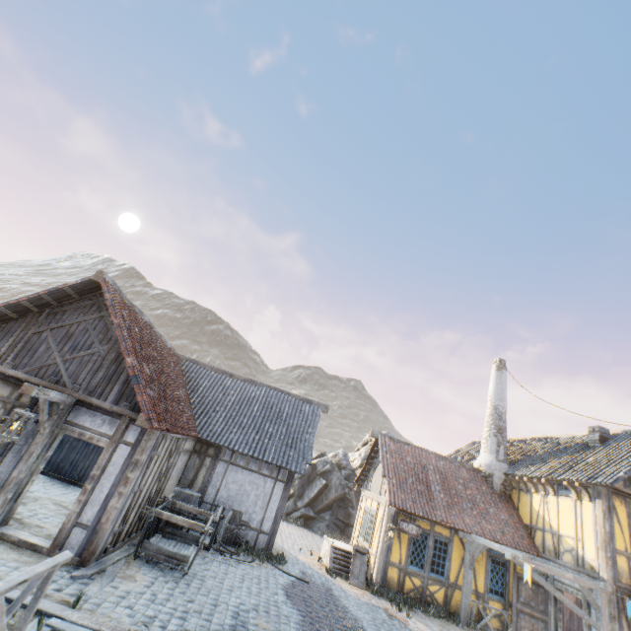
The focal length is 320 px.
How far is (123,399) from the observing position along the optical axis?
25.6ft

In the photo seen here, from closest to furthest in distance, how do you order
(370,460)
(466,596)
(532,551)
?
(466,596)
(532,551)
(370,460)

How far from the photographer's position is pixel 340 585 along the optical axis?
11.2 meters

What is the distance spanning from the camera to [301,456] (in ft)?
41.0

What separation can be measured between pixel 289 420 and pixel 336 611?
6544 millimetres

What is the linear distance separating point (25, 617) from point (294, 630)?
5515 millimetres

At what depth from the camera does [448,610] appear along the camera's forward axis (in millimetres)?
11898

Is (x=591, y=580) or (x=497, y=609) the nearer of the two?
(x=591, y=580)

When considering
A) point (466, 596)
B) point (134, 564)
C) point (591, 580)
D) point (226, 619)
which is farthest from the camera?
point (466, 596)

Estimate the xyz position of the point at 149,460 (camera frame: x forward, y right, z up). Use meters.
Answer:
(8.06, -4.25, -3.72)

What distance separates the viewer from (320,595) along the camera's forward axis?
963 cm

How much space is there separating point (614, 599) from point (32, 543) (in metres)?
16.5

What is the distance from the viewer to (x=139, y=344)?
8.90 metres

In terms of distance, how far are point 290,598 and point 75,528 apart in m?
5.81

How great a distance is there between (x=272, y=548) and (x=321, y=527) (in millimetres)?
7727

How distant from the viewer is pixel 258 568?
1009cm

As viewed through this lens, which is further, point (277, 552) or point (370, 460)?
point (370, 460)

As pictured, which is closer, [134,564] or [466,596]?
[134,564]

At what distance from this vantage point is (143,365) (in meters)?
8.31

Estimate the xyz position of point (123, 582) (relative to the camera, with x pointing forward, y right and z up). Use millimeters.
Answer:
(6668, -4053, -5637)

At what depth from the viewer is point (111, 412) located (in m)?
7.85

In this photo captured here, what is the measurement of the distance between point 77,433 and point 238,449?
5.67 meters

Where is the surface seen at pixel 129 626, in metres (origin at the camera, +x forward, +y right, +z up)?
(5.41, -3.18, -5.33)
